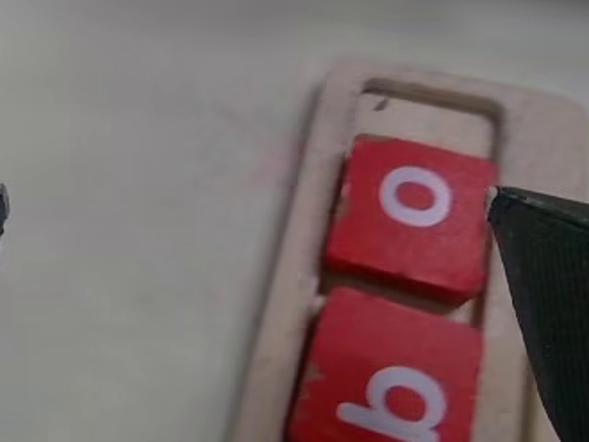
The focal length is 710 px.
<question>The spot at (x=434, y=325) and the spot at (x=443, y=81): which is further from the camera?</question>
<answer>Farther: the spot at (x=443, y=81)</answer>
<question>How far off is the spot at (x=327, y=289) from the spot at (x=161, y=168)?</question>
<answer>Roughly 0.045 metres in a straight line.</answer>
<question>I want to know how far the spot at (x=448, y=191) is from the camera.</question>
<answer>The camera is 0.154 metres from the spot at (x=448, y=191).</answer>
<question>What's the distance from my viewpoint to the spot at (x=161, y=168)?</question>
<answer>It's roughly 0.156 metres from the lens.</answer>
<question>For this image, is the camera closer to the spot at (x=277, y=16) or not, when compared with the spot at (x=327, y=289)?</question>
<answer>no</answer>
